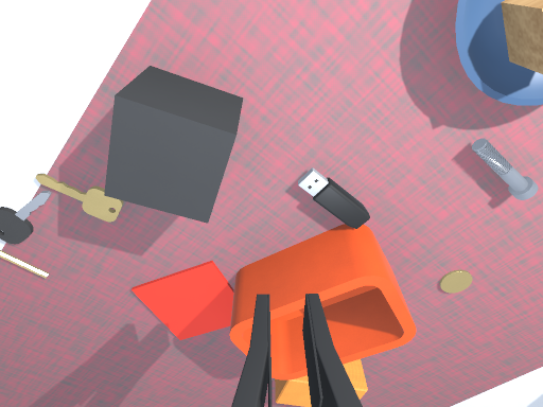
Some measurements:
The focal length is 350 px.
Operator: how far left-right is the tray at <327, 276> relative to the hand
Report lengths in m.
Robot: Estimate: 0.026 meters to the right.
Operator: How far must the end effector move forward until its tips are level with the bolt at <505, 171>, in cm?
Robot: About 6.9 centimeters, forward only.
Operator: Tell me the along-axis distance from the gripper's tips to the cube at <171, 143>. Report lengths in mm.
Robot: Roughly 33 millimeters.
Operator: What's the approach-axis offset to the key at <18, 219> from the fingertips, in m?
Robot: That'd be 0.081 meters.
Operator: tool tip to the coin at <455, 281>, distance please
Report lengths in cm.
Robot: Something like 16.3 centimeters.
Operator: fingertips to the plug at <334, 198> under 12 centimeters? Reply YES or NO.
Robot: YES.
